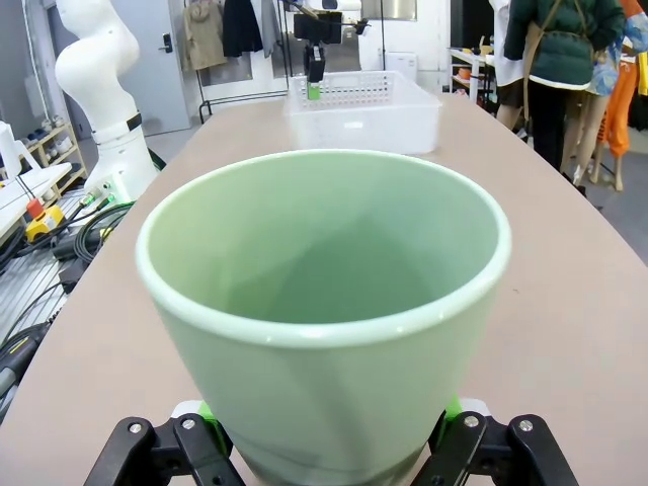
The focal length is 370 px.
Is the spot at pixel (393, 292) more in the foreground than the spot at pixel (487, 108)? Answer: Yes.
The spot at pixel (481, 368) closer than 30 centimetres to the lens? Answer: Yes.
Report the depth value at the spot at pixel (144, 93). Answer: Its depth is about 317.0 centimetres.
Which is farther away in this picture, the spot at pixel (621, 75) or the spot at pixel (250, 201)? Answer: The spot at pixel (621, 75), I'd say.
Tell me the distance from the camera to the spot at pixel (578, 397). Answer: I'd estimate 19.0 centimetres.
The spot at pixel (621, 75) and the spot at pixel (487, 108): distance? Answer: About 106.9 centimetres, straight-line.
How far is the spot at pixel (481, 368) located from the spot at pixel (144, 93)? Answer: I'd say 393.6 centimetres.
